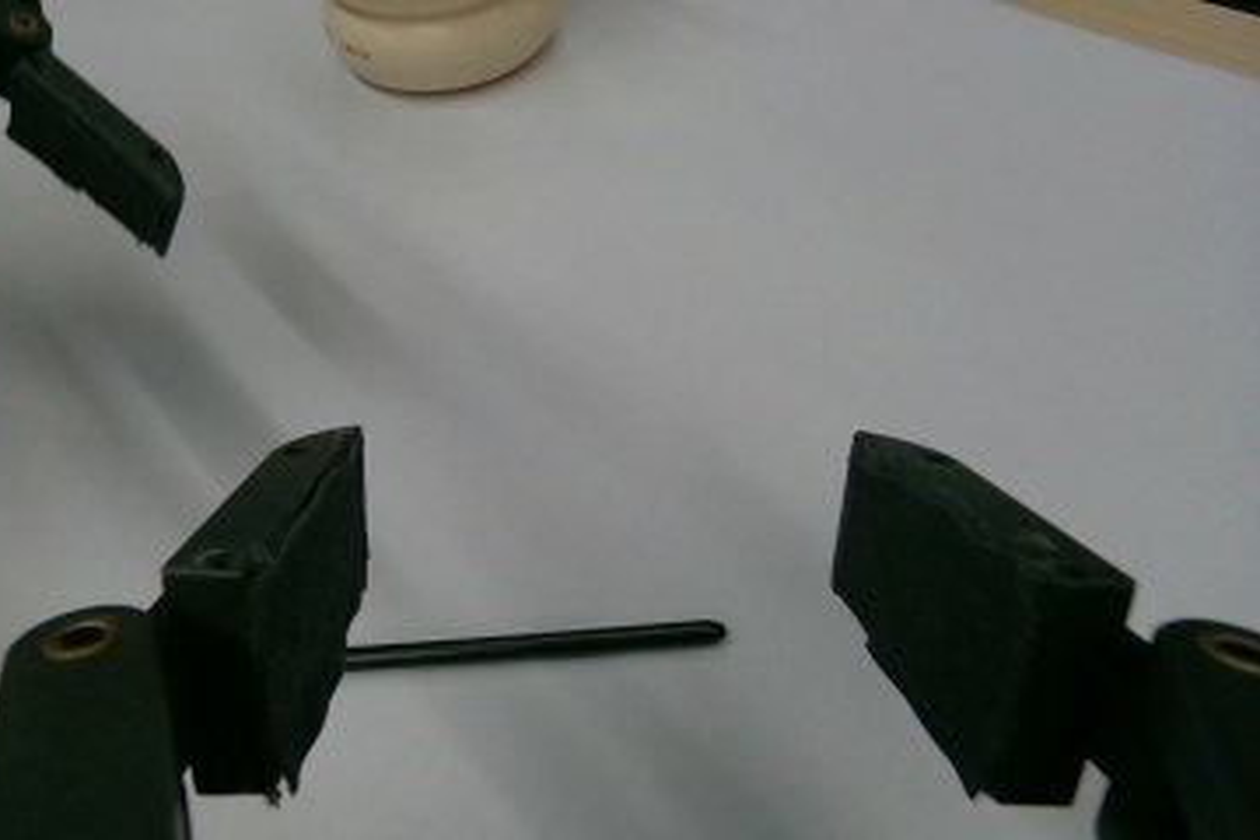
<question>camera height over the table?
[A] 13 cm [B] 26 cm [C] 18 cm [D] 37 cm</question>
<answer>C</answer>
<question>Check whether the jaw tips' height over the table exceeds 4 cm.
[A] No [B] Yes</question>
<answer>B</answer>
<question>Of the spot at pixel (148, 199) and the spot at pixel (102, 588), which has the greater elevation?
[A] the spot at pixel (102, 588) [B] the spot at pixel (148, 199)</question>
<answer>B</answer>
